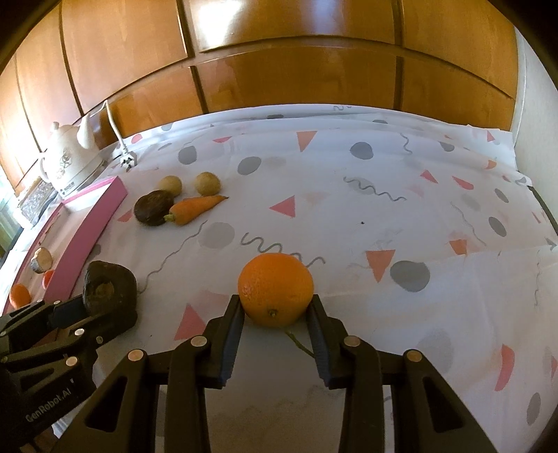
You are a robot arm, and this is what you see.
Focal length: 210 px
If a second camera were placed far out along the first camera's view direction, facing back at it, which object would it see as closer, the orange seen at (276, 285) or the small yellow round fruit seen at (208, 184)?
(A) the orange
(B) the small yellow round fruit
B
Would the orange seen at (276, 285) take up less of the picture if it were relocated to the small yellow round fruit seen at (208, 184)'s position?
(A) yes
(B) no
A
